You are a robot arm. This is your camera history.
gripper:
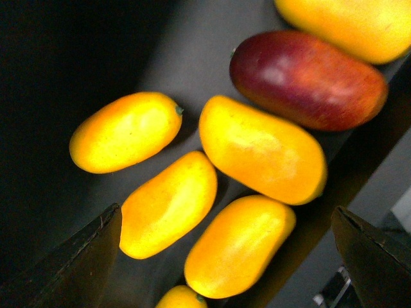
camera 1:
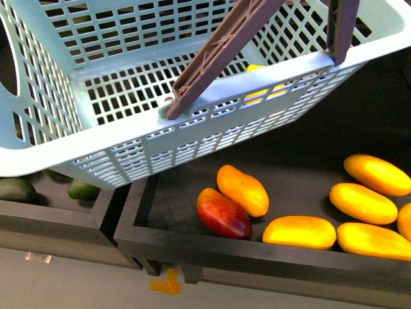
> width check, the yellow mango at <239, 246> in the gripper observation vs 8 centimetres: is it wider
No
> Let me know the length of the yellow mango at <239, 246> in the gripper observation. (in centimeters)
10.7 centimetres
